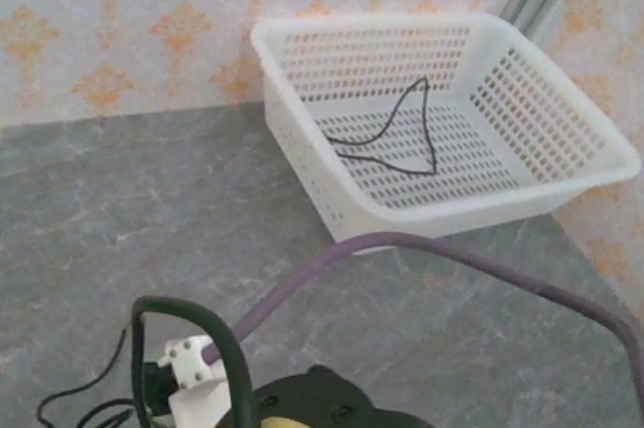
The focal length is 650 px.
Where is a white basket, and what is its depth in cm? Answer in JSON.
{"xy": [520, 138], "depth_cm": 73.5}
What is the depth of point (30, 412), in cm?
44.1
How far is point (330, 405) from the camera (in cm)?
19.6
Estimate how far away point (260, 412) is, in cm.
20.5
